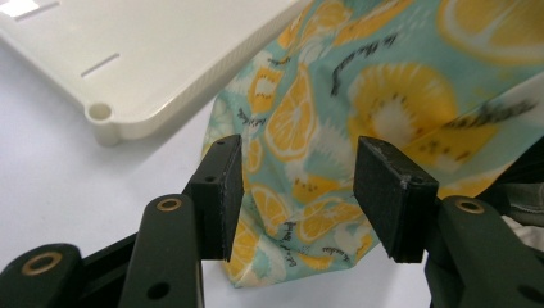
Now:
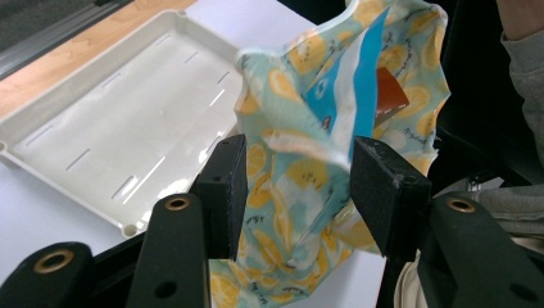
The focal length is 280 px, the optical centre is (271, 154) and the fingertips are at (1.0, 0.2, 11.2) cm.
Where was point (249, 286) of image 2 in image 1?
[278, 233]
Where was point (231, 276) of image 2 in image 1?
[248, 218]
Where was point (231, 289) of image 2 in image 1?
[246, 236]
